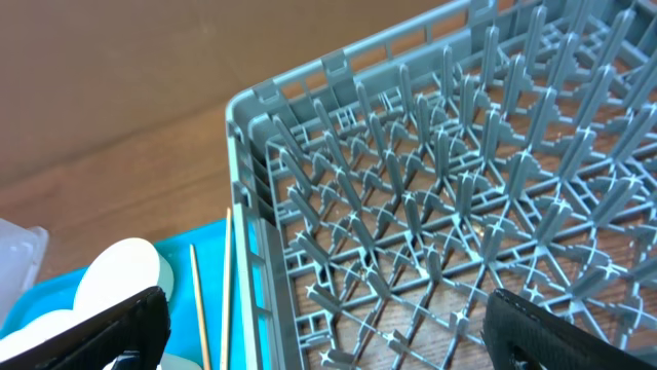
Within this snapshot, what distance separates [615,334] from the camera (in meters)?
0.270

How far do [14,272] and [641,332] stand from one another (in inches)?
31.10

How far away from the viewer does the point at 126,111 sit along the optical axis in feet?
2.002

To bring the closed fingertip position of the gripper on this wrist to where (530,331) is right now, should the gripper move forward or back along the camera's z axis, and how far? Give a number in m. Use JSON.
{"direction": "back", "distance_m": 0.020}

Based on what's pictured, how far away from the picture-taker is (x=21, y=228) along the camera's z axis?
21.45 inches

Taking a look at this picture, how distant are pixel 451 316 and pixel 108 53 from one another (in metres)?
0.598

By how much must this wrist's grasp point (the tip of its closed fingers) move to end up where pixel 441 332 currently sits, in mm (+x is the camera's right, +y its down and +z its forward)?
(110, 106, 218)

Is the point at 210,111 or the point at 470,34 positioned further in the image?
the point at 210,111

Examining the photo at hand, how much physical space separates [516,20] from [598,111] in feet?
0.487

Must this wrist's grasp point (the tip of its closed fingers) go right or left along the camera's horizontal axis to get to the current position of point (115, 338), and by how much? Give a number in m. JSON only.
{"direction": "left", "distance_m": 0.046}

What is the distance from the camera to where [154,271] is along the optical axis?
40.1 centimetres

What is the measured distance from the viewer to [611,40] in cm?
34.9

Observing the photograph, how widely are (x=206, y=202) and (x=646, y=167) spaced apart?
524mm

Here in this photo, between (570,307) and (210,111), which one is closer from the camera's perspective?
(570,307)

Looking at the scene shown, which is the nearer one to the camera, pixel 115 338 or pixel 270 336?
pixel 115 338

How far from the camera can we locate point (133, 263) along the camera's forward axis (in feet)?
1.367

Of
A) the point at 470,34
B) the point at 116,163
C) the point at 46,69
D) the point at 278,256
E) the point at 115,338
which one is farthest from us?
the point at 116,163

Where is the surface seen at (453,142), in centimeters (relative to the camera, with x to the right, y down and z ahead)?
(14.6, -4.7, 38.1)

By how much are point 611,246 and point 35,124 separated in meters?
0.868

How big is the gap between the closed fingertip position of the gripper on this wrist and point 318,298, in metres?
0.211

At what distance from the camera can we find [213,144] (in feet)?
1.844

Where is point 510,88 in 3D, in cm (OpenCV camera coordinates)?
(20.8, -10.6, 37.2)

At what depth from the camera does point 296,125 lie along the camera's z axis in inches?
19.13

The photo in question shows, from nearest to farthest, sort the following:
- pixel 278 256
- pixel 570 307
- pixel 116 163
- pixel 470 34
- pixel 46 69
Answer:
1. pixel 570 307
2. pixel 278 256
3. pixel 470 34
4. pixel 46 69
5. pixel 116 163

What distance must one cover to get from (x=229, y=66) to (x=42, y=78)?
0.976 ft

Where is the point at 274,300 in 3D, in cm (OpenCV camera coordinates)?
(-5.0, 11.4, 32.5)

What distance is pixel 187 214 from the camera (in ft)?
1.642
